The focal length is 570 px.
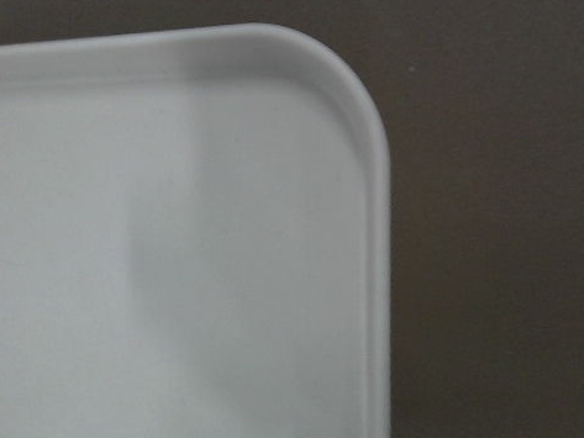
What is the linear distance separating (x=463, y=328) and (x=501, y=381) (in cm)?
2.6

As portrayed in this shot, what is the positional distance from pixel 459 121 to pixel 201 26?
11.6 centimetres

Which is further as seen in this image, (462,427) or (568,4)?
(462,427)

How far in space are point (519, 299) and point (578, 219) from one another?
0.038 meters

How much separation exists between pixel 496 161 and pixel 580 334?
7.3 centimetres

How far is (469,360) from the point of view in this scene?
0.738ft

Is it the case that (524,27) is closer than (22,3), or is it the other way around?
(524,27)

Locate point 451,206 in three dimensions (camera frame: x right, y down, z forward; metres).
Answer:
(0.062, -0.005, 0.220)

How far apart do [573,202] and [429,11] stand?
3.54 inches

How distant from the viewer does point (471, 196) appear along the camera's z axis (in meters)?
0.217

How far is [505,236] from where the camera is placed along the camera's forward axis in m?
0.214

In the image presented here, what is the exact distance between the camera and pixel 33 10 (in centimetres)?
27.6

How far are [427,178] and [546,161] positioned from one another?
4.4 centimetres

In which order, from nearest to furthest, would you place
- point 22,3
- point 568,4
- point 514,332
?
point 568,4 → point 514,332 → point 22,3

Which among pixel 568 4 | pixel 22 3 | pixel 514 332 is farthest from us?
pixel 22 3

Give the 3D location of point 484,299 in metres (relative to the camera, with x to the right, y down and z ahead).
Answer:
(0.076, 0.032, 0.220)

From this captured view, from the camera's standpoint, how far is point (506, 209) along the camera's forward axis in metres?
0.213

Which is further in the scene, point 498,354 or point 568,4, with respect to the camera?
point 498,354

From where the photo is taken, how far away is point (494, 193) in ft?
0.700

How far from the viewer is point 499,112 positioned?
0.209 m

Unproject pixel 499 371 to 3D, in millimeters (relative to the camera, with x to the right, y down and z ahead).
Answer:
(82, 61, 221)

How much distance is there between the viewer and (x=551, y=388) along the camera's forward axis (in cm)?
21.5

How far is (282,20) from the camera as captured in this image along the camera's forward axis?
0.233m
